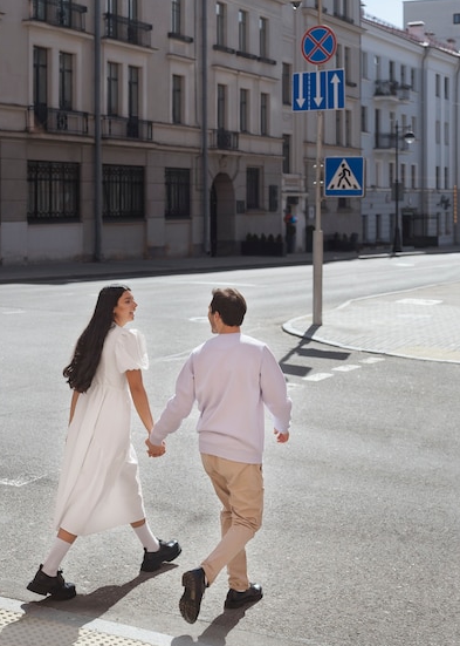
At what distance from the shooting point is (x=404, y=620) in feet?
17.0

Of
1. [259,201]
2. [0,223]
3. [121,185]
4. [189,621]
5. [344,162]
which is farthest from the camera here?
[259,201]

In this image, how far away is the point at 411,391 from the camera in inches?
461

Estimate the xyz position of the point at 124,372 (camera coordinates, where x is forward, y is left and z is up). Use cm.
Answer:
(566, 54, -25)

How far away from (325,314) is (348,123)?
4274cm

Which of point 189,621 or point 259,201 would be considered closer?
point 189,621

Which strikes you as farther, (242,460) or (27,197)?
(27,197)

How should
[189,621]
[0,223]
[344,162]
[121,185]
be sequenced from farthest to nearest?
[121,185]
[0,223]
[344,162]
[189,621]

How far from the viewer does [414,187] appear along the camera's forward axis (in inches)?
2822

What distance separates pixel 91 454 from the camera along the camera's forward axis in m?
5.61

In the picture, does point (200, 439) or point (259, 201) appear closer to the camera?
point (200, 439)

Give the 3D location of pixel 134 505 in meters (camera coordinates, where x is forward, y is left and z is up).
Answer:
(5.76, 0.50, -0.94)

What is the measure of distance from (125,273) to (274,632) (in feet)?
90.2

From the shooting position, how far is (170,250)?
42835 millimetres

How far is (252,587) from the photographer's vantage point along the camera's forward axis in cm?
547

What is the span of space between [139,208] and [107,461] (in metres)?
36.0

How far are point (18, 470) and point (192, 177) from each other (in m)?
36.8

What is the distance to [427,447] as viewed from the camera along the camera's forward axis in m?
9.00

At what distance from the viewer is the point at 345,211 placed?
6029 centimetres

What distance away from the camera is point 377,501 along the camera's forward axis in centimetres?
732

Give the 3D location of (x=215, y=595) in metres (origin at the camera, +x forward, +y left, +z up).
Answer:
(5.64, 0.07, -1.37)

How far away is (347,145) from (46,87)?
89.4ft

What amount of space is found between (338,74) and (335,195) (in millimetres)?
1875
